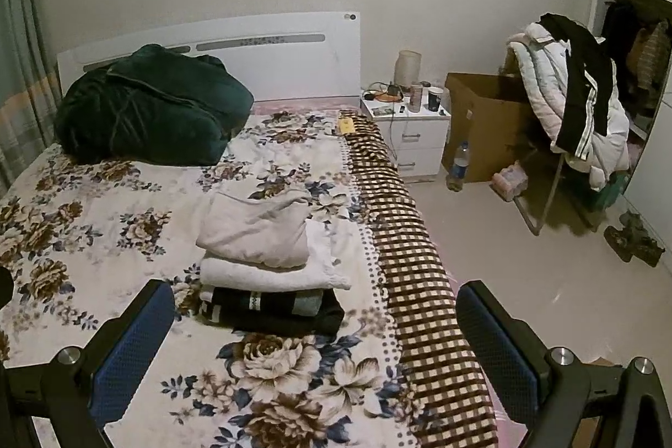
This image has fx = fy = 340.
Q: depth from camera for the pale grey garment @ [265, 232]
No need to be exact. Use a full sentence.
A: The pale grey garment @ [265, 232] is at a depth of 655 millimetres.
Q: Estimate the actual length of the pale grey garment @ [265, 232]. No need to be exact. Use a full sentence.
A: The object referred to as the pale grey garment @ [265, 232] is roughly 208 millimetres long.
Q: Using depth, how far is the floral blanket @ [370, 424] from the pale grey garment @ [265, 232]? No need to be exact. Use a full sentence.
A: The estimated distance from the pale grey garment @ [265, 232] to the floral blanket @ [370, 424] is 431 millimetres.
